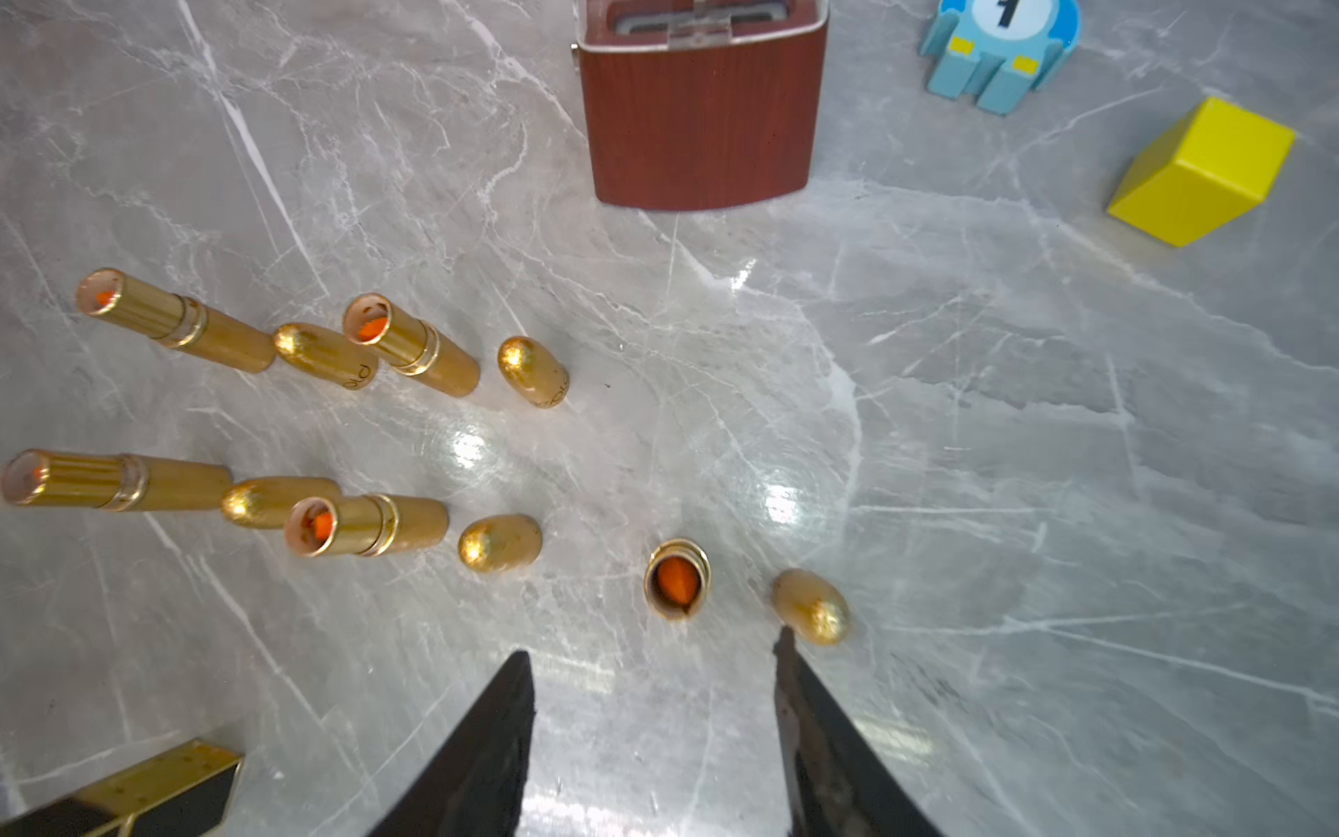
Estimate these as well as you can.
Question: i need the depth for the yellow cube at (1204, 169)
(in inches)
Answer: 6.3 inches

Question: Q: distance between the reddish-brown wooden metronome at (703, 123) and the grey marbled tabletop at (1015, 434)? (in inches)
Answer: 6.3 inches

Question: What's the depth to the blue owl-shaped block at (999, 44)? (in inches)
Answer: 7.5 inches

Question: Between the uncapped gold metal lipstick tube at (677, 579) and the reddish-brown wooden metronome at (703, 123), what's closest to the camera?
Answer: The uncapped gold metal lipstick tube

Question: Looking at the loose gold cap at (532, 374), how wide is it? (in inches)
Answer: 0.7 inches

Question: Now find how far the blue owl-shaped block at (999, 44) is from the loose gold cap at (532, 374). (in inches)
Answer: 8.8 inches

